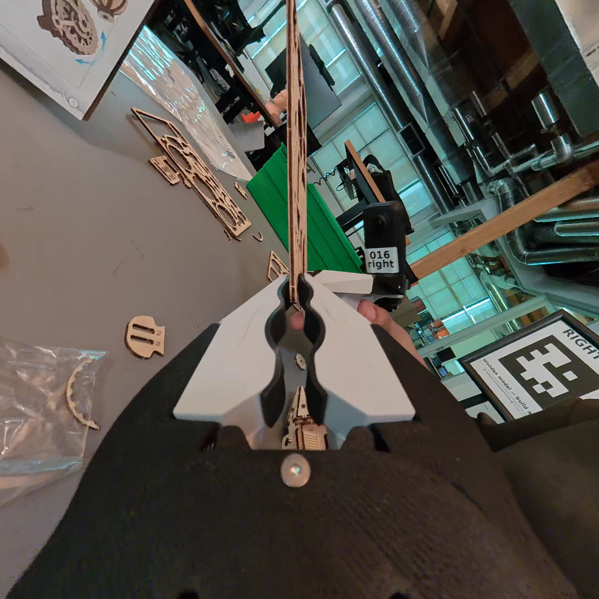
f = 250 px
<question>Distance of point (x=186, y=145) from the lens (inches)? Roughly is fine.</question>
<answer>14in</answer>
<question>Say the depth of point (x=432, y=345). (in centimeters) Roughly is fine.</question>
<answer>386cm</answer>
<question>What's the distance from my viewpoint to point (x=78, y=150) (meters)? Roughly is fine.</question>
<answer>0.18m</answer>
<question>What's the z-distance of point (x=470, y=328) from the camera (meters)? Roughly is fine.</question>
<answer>3.72m</answer>
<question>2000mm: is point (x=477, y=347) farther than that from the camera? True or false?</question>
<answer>true</answer>
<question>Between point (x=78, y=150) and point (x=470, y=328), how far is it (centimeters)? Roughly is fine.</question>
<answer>447cm</answer>
